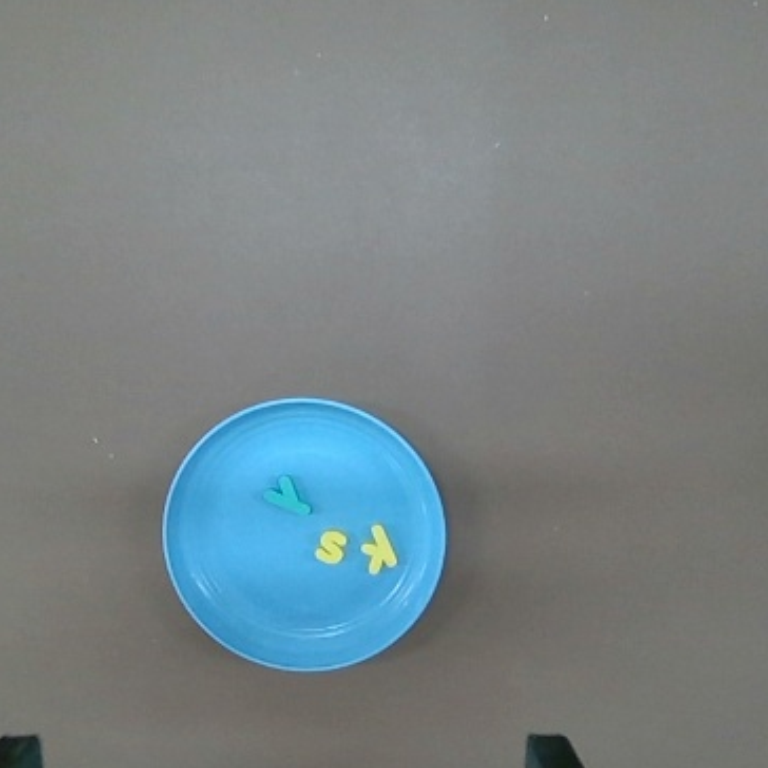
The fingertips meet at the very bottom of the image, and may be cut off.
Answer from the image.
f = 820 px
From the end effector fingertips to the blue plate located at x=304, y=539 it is 0.43m.
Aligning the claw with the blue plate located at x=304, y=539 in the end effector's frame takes 0.01m to the left and 0.04m down.
